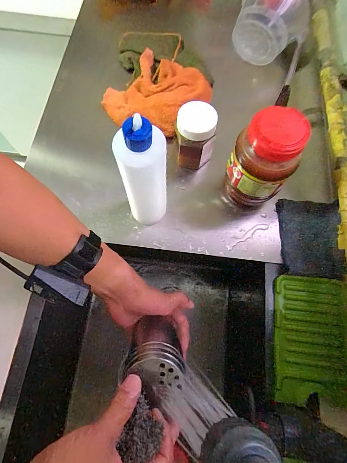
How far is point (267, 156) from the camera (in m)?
0.368
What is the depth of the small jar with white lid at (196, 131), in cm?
45.9
